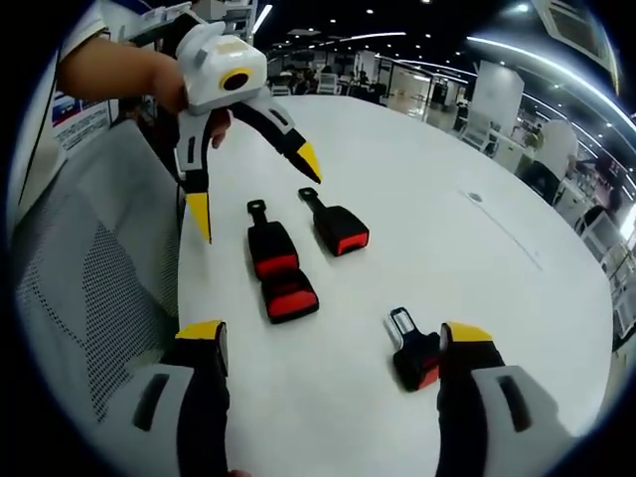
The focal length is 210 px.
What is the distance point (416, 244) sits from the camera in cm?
29.8

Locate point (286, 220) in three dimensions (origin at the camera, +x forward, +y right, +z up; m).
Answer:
(0.315, -0.057, 0.025)

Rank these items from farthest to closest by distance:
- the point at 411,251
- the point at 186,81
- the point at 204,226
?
1. the point at 411,251
2. the point at 204,226
3. the point at 186,81

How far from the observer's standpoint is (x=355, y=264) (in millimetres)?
261

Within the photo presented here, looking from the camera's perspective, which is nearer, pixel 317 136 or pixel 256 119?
pixel 256 119

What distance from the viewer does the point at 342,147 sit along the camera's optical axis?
553 millimetres

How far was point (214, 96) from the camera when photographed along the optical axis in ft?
0.423

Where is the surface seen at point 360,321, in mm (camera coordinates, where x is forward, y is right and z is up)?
(204, 37, -89)

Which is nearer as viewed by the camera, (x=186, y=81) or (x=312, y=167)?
(x=186, y=81)

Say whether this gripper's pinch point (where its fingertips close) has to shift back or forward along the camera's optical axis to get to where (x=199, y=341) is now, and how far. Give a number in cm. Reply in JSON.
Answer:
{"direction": "back", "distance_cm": 4.9}

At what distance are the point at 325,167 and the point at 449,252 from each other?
31.5 cm

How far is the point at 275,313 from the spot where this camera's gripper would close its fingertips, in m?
0.075

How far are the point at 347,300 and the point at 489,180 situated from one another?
70.8cm

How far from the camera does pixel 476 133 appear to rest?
6.968ft

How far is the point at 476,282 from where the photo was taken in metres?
0.248

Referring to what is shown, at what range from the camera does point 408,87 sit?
425.5 cm

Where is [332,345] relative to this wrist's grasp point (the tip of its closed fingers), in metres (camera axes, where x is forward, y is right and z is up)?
(0.057, 0.004, -0.043)

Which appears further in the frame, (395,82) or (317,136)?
(395,82)

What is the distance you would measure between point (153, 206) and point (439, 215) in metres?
0.508

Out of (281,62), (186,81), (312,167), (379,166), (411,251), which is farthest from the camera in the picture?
(281,62)

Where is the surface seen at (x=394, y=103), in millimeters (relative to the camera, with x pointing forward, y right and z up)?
(4582, 1852, 3523)

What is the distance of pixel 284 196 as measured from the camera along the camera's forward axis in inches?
14.28

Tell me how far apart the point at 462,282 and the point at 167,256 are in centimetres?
42.3

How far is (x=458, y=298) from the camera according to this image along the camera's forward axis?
228mm

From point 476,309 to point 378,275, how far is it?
14.9 centimetres

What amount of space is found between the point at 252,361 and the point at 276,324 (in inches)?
1.81

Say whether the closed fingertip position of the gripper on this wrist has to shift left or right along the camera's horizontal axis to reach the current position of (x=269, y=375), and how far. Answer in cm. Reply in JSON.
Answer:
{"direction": "left", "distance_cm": 5.3}
